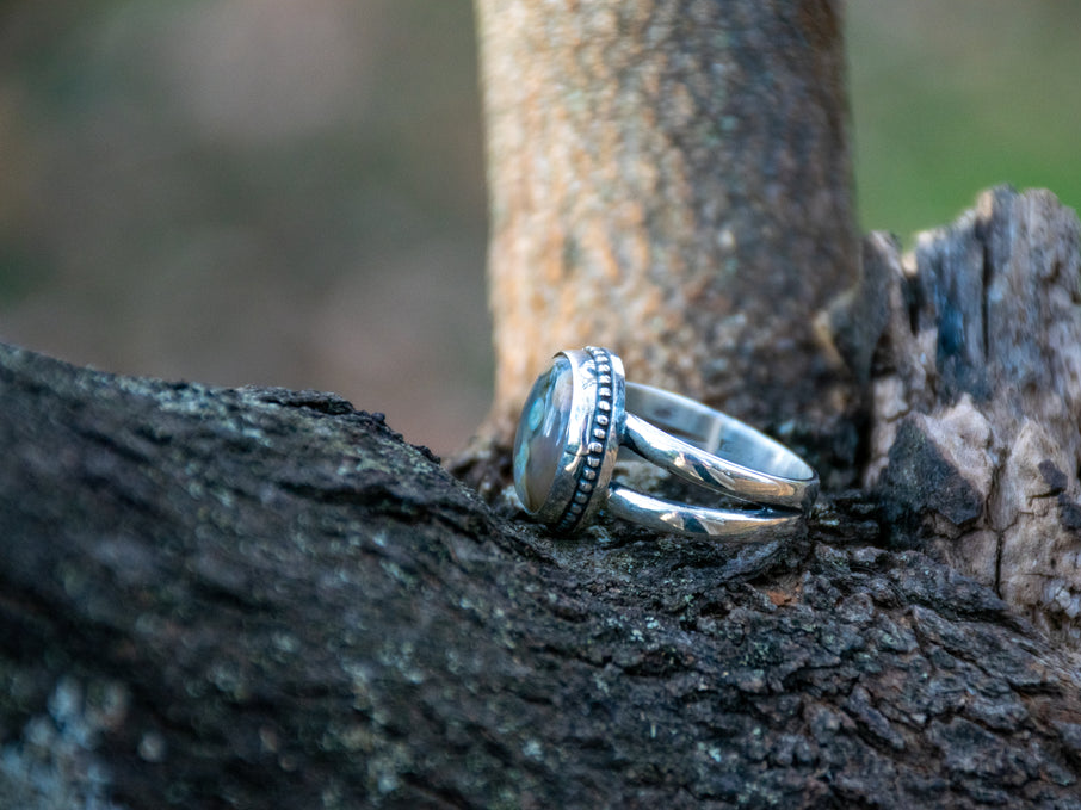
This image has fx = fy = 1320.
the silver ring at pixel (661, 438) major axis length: 2.6 centimeters
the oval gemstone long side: 1.3 centimeters
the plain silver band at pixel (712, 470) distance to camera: 11.1 centimeters
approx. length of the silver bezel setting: 1.5 centimeters
